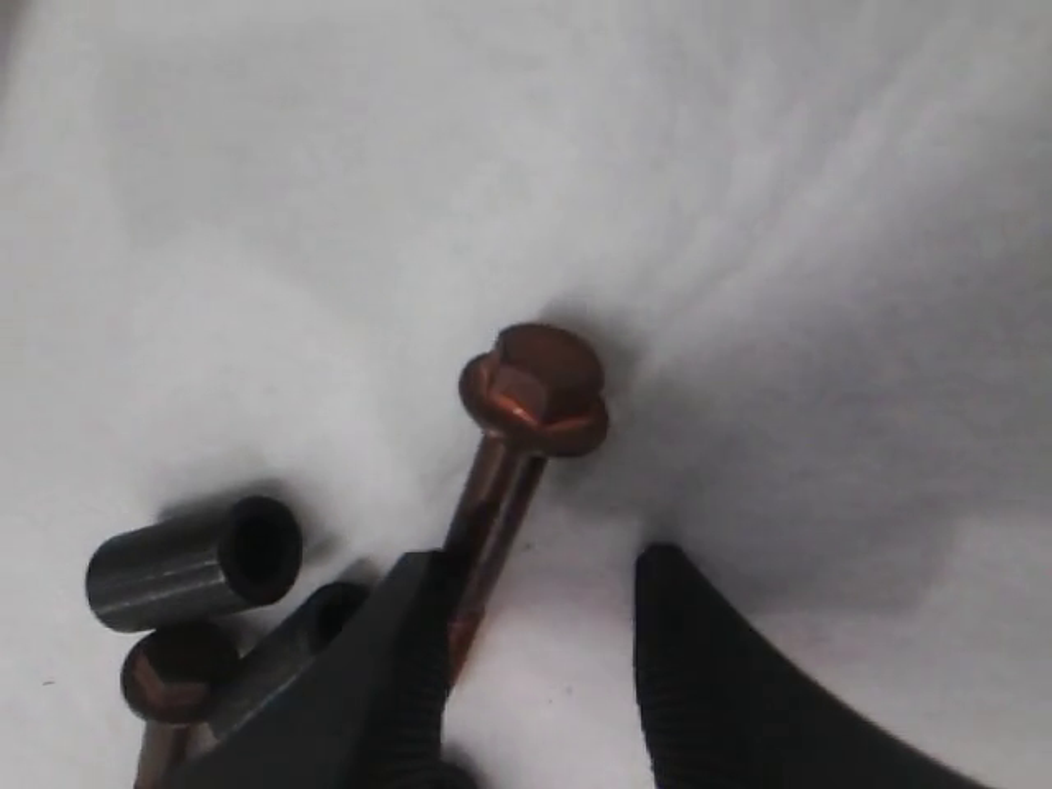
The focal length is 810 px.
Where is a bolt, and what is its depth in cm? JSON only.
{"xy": [173, 673], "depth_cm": 14.4}
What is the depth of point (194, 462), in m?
0.14
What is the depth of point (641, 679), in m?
0.12
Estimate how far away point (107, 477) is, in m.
0.15
